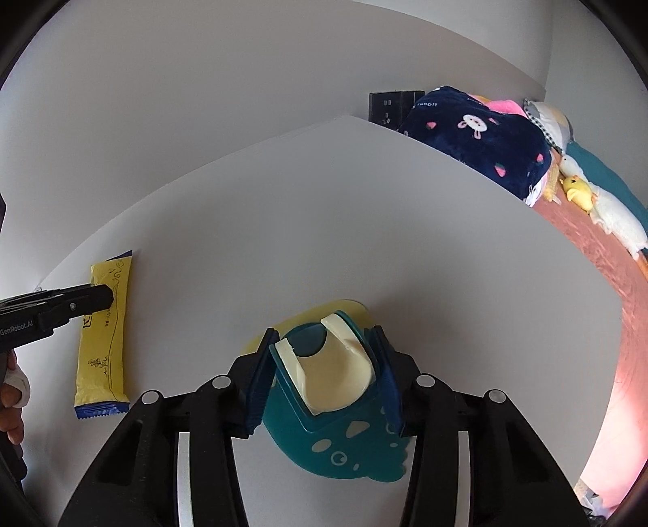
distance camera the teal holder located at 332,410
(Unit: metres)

0.084

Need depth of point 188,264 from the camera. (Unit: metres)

0.176

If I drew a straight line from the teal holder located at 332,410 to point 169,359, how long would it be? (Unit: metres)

0.112

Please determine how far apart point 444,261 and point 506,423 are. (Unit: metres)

0.133

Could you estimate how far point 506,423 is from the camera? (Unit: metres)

0.049

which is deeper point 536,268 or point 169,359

point 536,268

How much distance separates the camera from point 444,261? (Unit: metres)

0.167

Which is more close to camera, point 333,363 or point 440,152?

point 333,363

